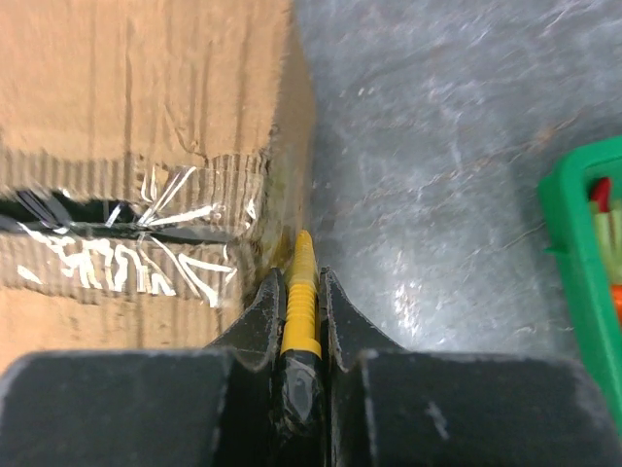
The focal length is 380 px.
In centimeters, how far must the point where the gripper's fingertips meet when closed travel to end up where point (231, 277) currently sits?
3.6

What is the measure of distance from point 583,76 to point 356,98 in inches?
6.30

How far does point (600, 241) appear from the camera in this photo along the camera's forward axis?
0.232 meters

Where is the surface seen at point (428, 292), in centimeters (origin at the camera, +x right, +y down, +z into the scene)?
(9.0, 4.4, 28.7)

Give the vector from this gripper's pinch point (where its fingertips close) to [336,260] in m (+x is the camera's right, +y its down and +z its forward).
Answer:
(0.023, 0.002, 0.143)

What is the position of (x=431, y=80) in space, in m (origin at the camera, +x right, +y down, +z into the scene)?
(0.090, -0.112, 0.276)

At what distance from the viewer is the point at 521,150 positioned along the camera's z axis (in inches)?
10.74

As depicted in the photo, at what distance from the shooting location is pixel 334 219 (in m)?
0.291

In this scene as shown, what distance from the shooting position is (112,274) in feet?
0.413

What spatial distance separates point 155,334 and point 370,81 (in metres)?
0.234

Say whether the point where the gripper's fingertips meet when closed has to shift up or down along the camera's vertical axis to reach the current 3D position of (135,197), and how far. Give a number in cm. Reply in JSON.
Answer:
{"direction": "up", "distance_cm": 3.0}

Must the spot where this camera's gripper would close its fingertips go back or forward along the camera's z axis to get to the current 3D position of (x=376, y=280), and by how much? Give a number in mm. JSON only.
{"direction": "forward", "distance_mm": 141}

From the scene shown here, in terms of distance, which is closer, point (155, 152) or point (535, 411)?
point (535, 411)

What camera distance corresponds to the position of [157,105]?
0.398 feet

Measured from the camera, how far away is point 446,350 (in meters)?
0.288

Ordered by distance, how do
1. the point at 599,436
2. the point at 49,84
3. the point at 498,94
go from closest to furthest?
the point at 599,436
the point at 49,84
the point at 498,94

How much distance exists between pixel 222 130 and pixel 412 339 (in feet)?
0.755

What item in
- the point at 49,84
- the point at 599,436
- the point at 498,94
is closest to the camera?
the point at 599,436

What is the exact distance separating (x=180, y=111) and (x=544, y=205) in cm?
25.5

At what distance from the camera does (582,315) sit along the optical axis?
0.831 ft

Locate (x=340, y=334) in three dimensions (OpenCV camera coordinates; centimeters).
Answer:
(0.7, 2.3, 8.6)

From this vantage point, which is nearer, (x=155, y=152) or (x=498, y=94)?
(x=155, y=152)

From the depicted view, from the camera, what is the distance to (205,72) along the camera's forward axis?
0.392 ft

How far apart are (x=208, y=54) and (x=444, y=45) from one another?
8.58 inches

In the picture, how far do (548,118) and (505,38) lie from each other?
0.065 meters

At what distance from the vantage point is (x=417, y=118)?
279 mm

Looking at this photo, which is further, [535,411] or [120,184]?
[120,184]
